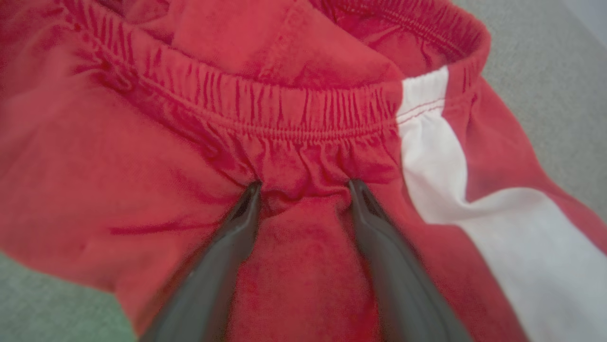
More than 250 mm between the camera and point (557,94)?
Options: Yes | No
No
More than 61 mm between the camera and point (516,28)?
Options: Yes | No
Yes
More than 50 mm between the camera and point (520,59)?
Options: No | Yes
Yes
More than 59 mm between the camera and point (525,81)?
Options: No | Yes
Yes
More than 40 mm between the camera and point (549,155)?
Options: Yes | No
Yes
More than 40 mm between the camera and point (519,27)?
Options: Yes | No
Yes
